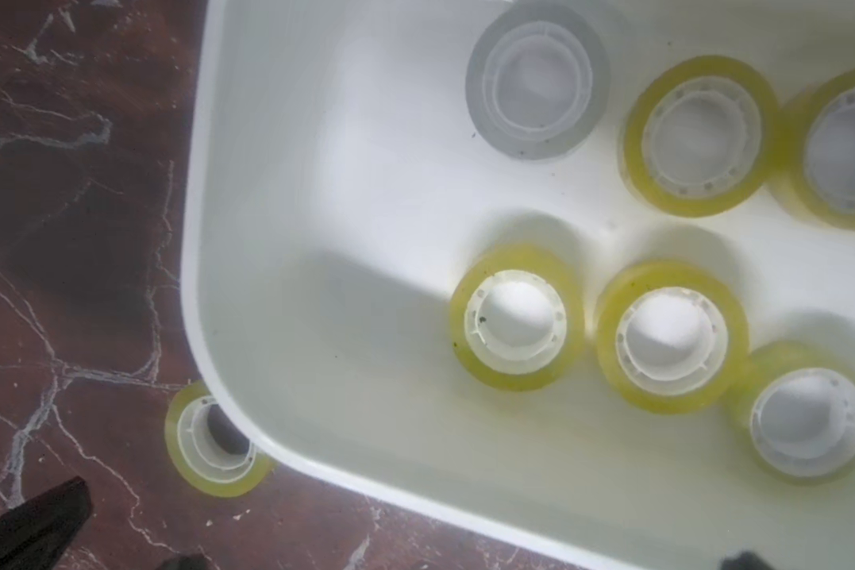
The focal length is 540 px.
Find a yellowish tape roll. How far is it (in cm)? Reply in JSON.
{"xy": [671, 332], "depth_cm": 19.7}
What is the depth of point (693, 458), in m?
0.186
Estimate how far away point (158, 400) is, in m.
0.244
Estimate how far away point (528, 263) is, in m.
0.189
